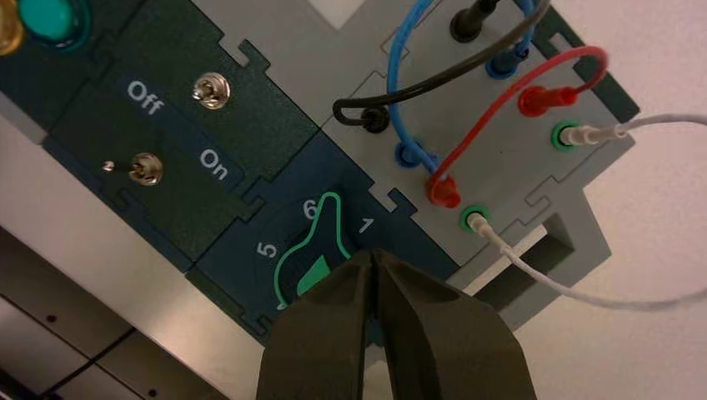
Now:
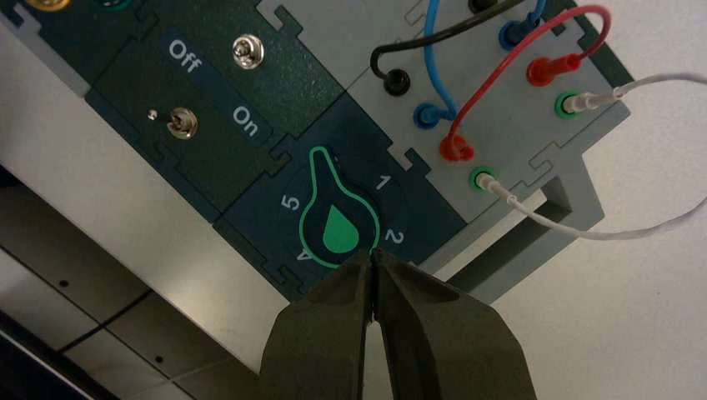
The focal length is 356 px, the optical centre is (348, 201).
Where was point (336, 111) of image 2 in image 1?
[311, 151]
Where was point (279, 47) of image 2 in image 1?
[246, 84]
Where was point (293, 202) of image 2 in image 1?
[269, 250]
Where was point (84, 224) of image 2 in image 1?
[62, 264]
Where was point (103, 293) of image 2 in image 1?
[93, 327]
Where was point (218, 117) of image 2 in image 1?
[184, 161]
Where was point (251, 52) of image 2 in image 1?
[215, 91]
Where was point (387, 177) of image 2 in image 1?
[370, 220]
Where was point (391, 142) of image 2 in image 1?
[372, 183]
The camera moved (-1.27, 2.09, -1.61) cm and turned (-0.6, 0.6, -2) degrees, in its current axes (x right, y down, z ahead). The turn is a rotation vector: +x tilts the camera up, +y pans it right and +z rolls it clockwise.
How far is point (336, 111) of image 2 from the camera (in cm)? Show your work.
Same point in image 1: (311, 151)
Lens distortion: small
Without the rotation = (311, 151) rotated by (0.6, -0.6, 2) degrees = (309, 146)
Shift in y = 146 - 111 = 35 px
Pixels from centre = 146 - 201 = -55 px
Depth = (focal length · move down - pixels from centre · move ahead) / shift = (356 · 2.09 - (-55) · (-1.61)) / 35 = (744.04 - 88.55) / 35 = 655.49 / 35 = 18.7 cm
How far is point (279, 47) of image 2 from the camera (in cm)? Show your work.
Same point in image 1: (246, 84)
Lens distortion: small
Without the rotation = (246, 84) rotated by (0.6, -0.6, 2) degrees = (246, 76)
Shift in x = 246 - 279 = -33 px
Pixels from centre = 246 - 348 = -102 px
Depth = (focal length · move right - pixels from centre · move ahead) / shift = (356 · (-1.27) - (-102) · (-1.61)) / (-33) = (-452.12 - 164.22) / (-33) = -616.34 / (-33) = 18.7 cm
